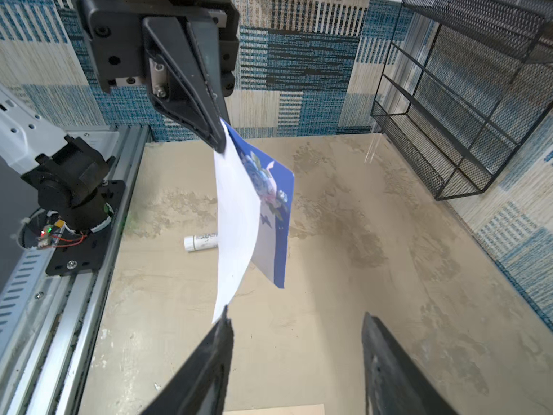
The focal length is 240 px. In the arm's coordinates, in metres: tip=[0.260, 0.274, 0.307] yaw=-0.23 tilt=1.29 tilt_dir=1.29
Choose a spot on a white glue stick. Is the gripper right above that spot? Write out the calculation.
White glue stick: pixel (197, 242)
Going straight down, the gripper lands: below the image
Offset right in the image ≈ -0.129 m
Offset up in the image ≈ 0.226 m
Image right, in the arm's axes = (cos(yaw), sin(yaw)) = (cos(-0.23), sin(-0.23)) = (0.974, -0.228)
Image up, in the arm's axes = (-sin(yaw), cos(yaw)) = (0.228, 0.974)
Move = offset right * image right + offset up * image up = -0.129 * (0.974, -0.228) + 0.226 * (0.228, 0.974) = (-0.074, 0.250) m
Target = tip + move = (0.260, 0.274) + (-0.074, 0.250) = (0.186, 0.524) m
Length of the move = sqrt((-0.074)^2 + 0.250^2) = 0.261 m
Lined up (within 0.02 m)? 0.261 >= 0.02, so no
